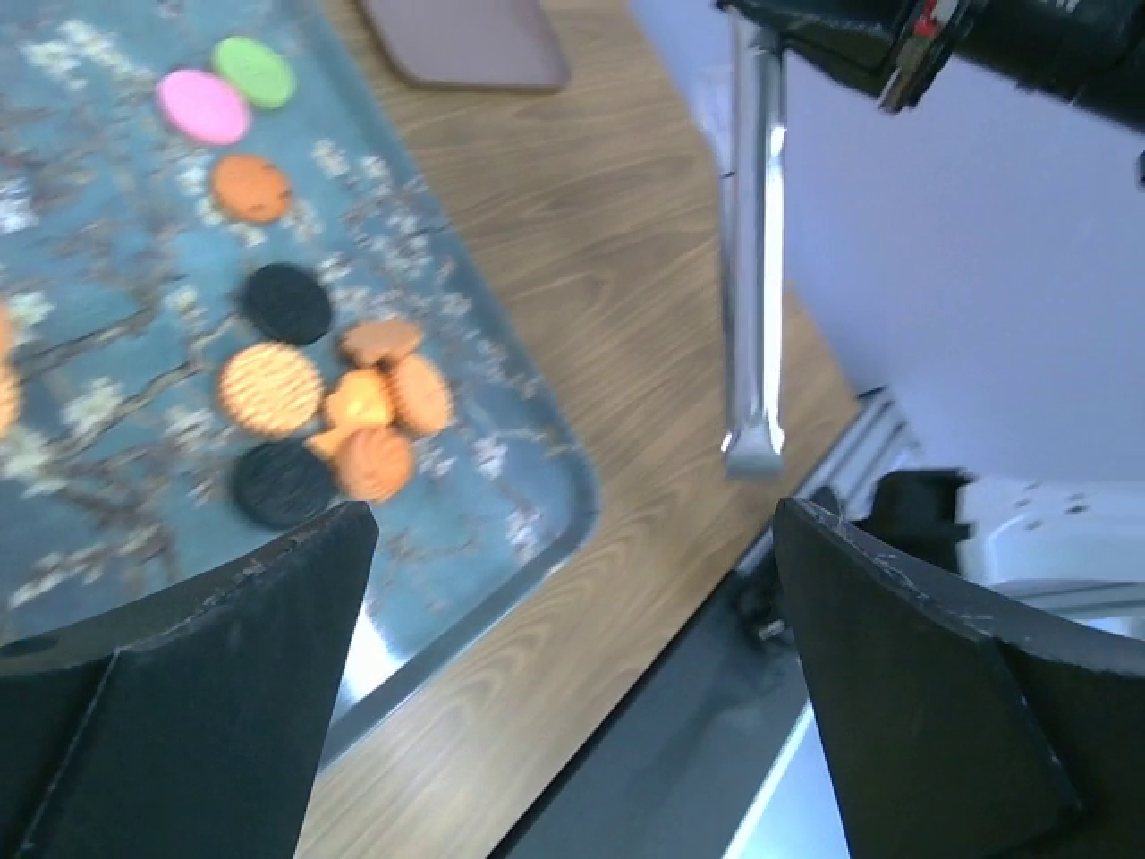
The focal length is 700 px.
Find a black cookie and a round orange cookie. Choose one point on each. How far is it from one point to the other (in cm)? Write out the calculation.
Black cookie: pixel (283, 484), depth ≈ 33.7 cm
Round orange cookie: pixel (269, 385), depth ≈ 34.9 cm
Difference in the image plane ≈ 5.0 cm
Depth difference = 34.9 - 33.7 = 1.2 cm
Distance = √(difference in the image plane² + depth difference²) = √(5.0² + 1.2²) = 5.1 cm
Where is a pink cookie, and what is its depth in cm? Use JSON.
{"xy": [201, 102], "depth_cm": 38.4}
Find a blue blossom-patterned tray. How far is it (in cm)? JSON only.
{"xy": [126, 267], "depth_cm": 33.5}
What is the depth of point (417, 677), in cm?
35.4
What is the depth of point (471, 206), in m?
0.501
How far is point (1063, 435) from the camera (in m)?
0.728
